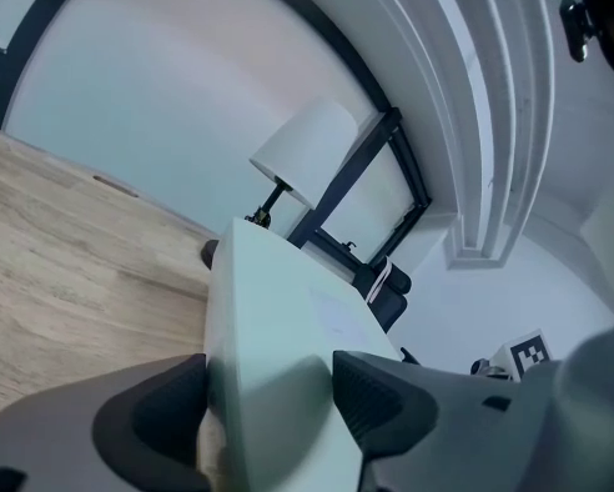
Seen from the camera, point (441, 187) lies at a depth of 1.290m.
Looking at point (225, 110) and point (263, 165), the camera sits closer to point (263, 165).
From where the picture was taken, point (283, 156) is about 0.280m away.
The vector from point (189, 342) to point (263, 165) has a length of 0.271m.
Depth-wise, of point (251, 95) and point (189, 342), the nearer is point (189, 342).
Measured point to point, point (251, 95) and point (441, 187) are 1.373m apart.
The distance from point (283, 156) to point (225, 110) is 0.617m.
